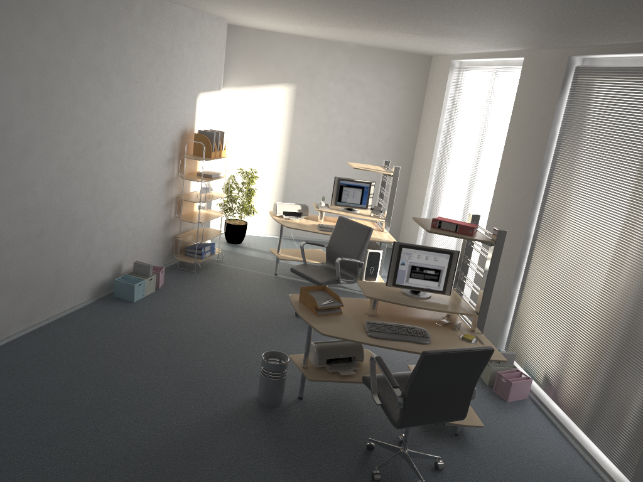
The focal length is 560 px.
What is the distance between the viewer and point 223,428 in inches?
155

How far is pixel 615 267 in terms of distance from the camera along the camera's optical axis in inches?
164

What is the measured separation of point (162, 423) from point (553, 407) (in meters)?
3.19

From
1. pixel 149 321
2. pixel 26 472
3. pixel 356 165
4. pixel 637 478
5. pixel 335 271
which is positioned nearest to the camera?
pixel 26 472

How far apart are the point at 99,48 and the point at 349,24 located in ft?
7.72

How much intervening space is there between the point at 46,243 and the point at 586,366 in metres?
4.61

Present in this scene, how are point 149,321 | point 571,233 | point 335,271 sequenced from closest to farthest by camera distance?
point 571,233 < point 149,321 < point 335,271

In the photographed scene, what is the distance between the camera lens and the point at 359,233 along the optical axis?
5.83 meters

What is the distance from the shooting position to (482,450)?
4.10 metres

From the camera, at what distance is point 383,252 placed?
23.0 feet

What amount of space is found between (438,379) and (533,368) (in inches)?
86.8

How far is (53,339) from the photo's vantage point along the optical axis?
4.78 metres

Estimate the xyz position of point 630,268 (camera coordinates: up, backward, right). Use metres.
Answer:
(-0.20, -4.01, 2.22)

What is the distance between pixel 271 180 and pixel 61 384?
15.9 feet

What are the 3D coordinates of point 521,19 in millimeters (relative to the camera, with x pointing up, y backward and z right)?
(1458, -3667, 1317)

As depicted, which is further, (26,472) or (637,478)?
(637,478)

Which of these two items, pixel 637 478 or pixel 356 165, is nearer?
pixel 637 478

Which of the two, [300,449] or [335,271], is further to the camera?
[335,271]

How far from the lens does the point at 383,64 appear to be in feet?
26.8

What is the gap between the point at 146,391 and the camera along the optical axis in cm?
423

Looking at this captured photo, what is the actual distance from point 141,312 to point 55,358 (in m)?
1.11

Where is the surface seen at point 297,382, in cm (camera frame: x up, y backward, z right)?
(-118, -465, -20)

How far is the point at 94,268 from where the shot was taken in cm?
555
